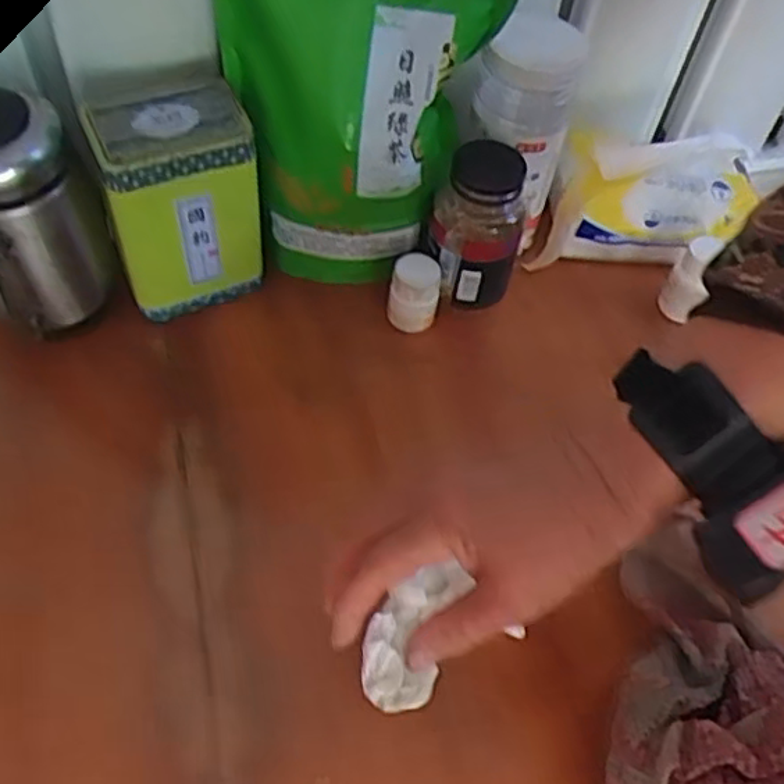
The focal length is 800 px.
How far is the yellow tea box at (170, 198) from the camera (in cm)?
52.1
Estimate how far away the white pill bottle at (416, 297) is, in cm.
55.9
